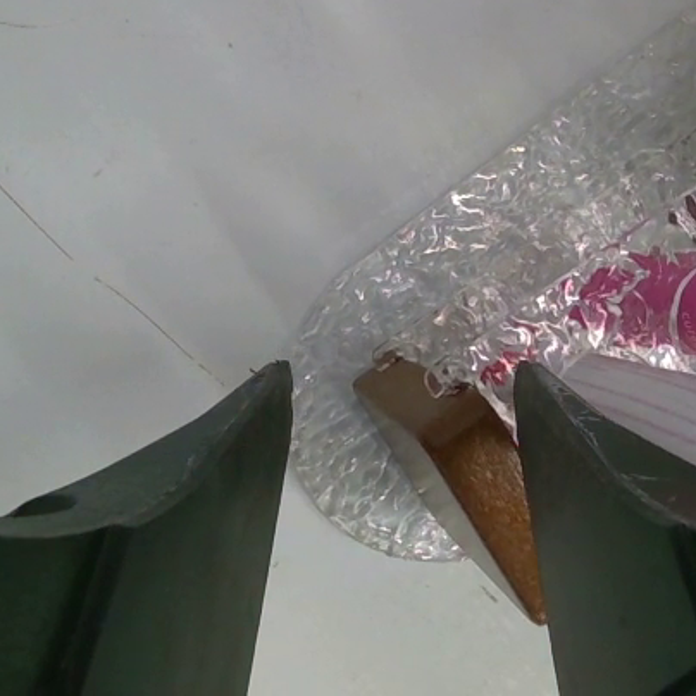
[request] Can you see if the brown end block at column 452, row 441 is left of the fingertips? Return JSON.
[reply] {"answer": false}
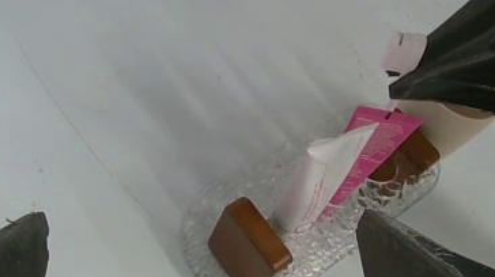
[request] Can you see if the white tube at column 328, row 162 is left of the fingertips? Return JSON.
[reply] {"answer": false}
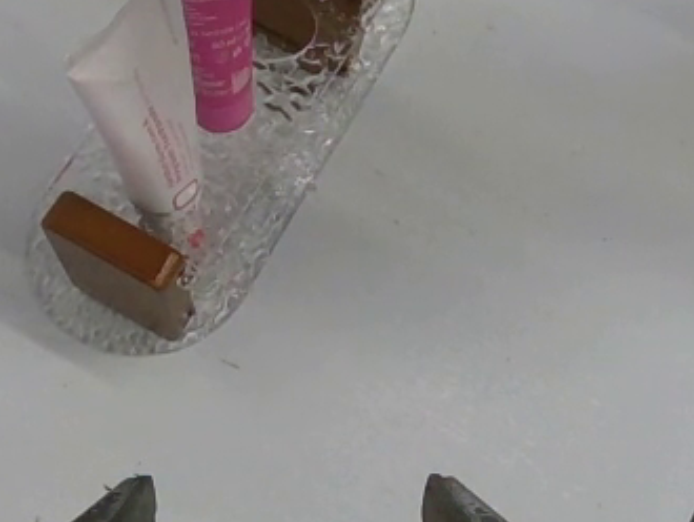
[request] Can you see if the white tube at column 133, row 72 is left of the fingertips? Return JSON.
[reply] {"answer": true}
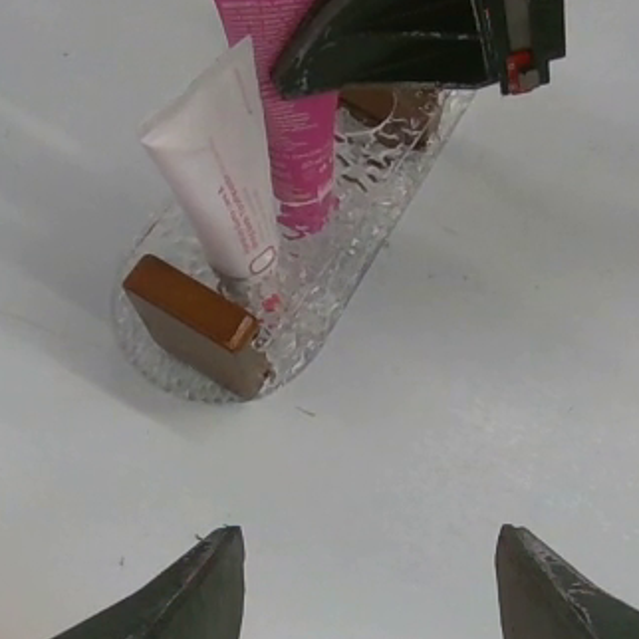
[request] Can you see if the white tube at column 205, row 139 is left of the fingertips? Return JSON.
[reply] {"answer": true}
